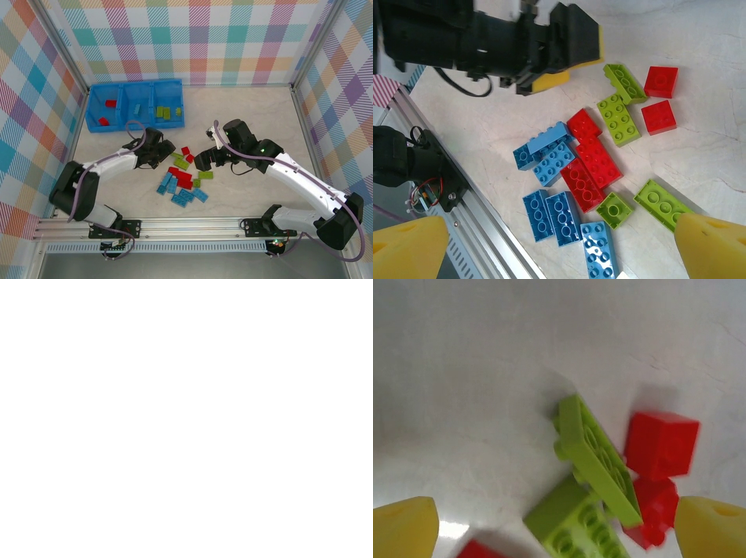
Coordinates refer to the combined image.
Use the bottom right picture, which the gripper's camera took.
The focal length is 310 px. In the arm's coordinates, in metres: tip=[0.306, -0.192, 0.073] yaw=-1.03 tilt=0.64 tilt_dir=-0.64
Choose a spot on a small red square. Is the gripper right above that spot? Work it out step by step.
Small red square: at (661, 443)
Going straight down, the gripper lands at: (492, 459)
Error right in the picture ≈ 0.079 m
Error up in the picture ≈ -0.002 m
Picture right, in the arm's axes = (cos(yaw), sin(yaw)) = (cos(-1.03), sin(-1.03)) = (0.515, -0.857)
Picture up, in the arm's axes = (-sin(yaw), cos(yaw)) = (0.857, 0.515)
Move = error right · picture right + error up · picture up = 0.079 · (0.515, -0.857) + (-0.002) · (0.857, 0.515) = (0.039, -0.069) m
Target = tip + move = (0.306, -0.192) + (0.039, -0.069) = (0.345, -0.261) m
Length of the move = √(0.039² + (-0.069)²) = 0.079 m
Lined up (within 0.02 m)? 0.079 ≥ 0.02, so no
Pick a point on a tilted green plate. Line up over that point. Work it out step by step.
Tilted green plate: at (594, 459)
Going straight down, the gripper lands at: (492, 459)
Error right in the picture ≈ 0.029 m
Error up in the picture ≈ 0.004 m
Picture right, in the arm's axes = (cos(yaw), sin(yaw)) = (cos(-1.03), sin(-1.03)) = (0.515, -0.857)
Picture up, in the arm's axes = (-sin(yaw), cos(yaw)) = (0.857, 0.515)
Move = error right · picture right + error up · picture up = 0.029 · (0.515, -0.857) + 0.004 · (0.857, 0.515) = (0.018, -0.023) m
Target = tip + move = (0.306, -0.192) + (0.018, -0.023) = (0.324, -0.215) m
Length of the move = √(0.018² + (-0.023)²) = 0.029 m
Lined up already (within 0.02 m)? 0.029 ≥ 0.02, so no
